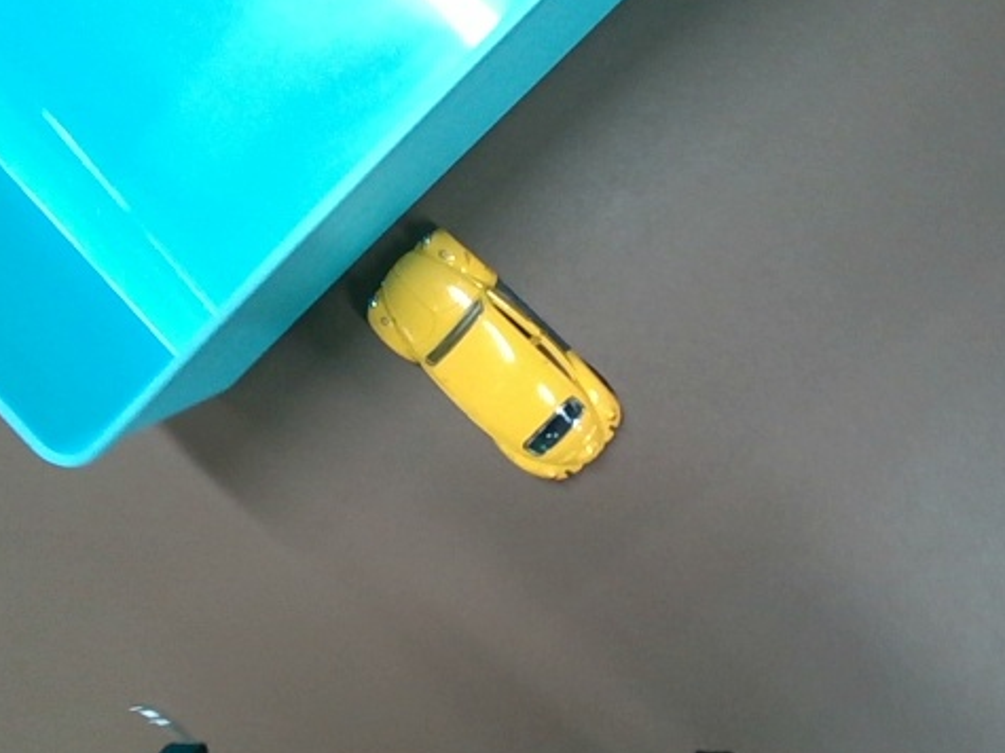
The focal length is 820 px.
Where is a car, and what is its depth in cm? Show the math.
Position in the image: (498, 375)
Edges: (394, 264), (597, 456)
Size in pixels = √((597 − 394)² + (456 − 264)²) = 279 px
True size ≈ 10.6 cm
Depth = focal length × true size / size in pixels = 820 × 10.6 / 279 = 31.2 cm
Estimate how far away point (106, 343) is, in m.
0.31
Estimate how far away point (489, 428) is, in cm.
31.2
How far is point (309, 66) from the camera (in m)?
0.31
